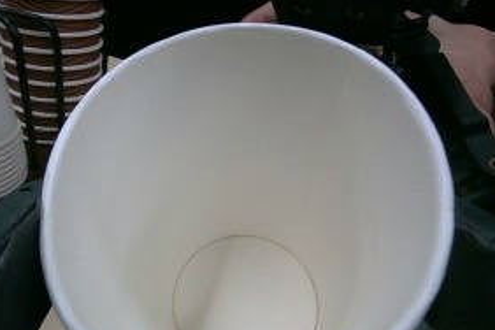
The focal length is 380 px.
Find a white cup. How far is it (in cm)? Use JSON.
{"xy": [248, 200], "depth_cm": 13.5}
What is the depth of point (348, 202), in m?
0.091
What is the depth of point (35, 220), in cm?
7.5
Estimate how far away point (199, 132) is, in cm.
10.8
